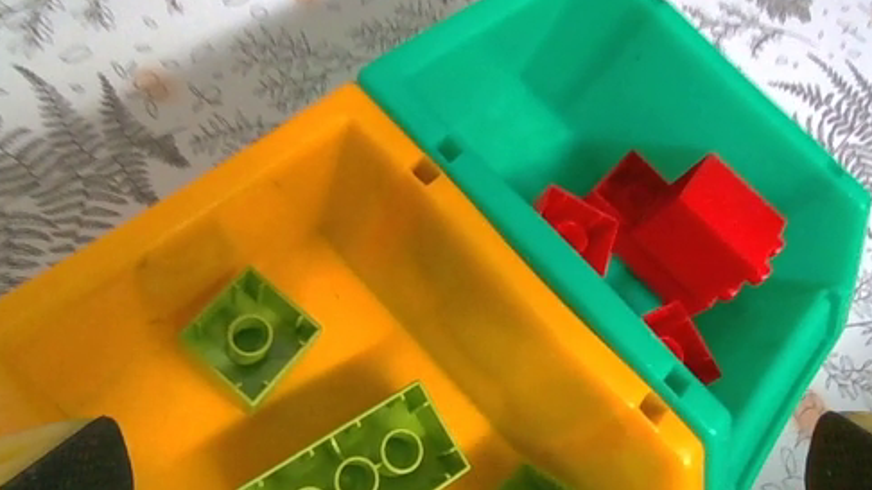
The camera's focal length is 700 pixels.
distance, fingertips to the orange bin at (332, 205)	14.8 centimetres
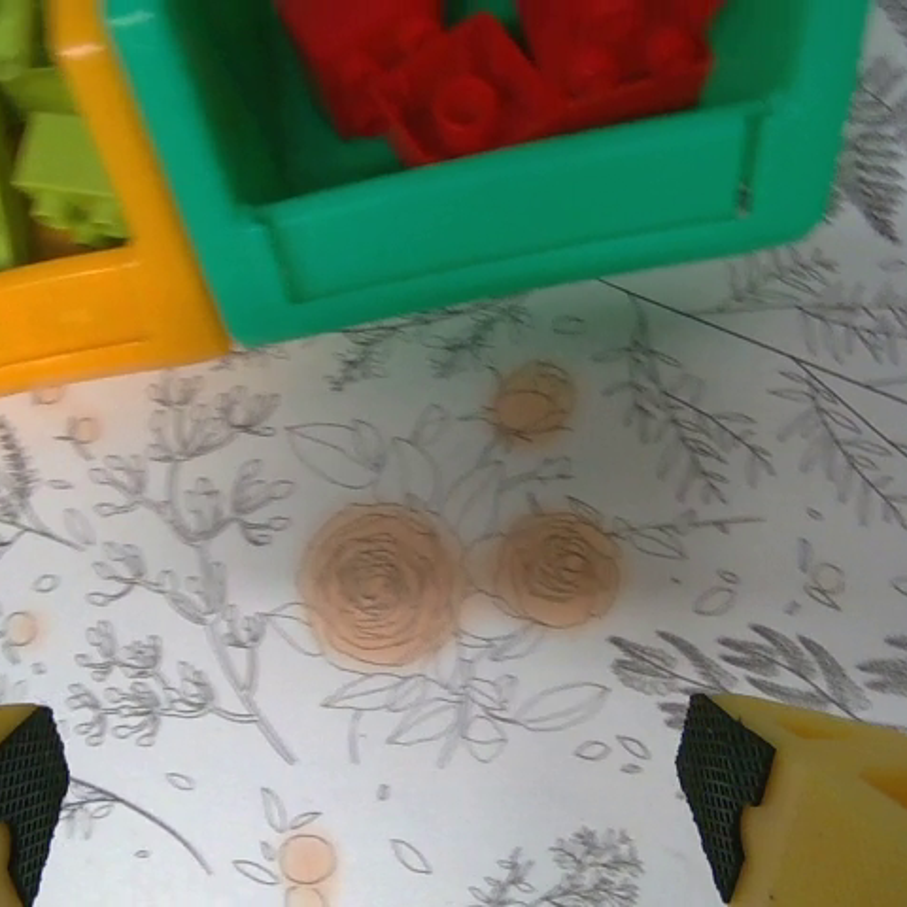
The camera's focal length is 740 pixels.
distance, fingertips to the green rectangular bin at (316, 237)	9.4 centimetres
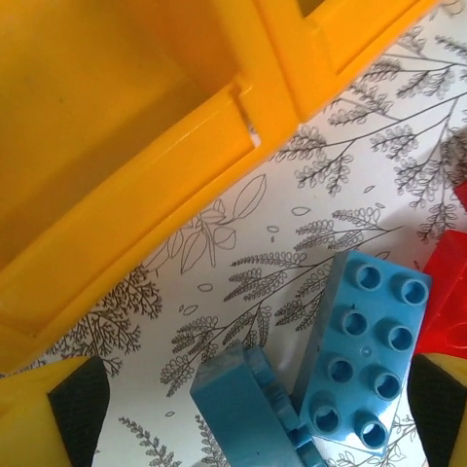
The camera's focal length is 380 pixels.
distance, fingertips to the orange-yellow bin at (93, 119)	11.5 centimetres
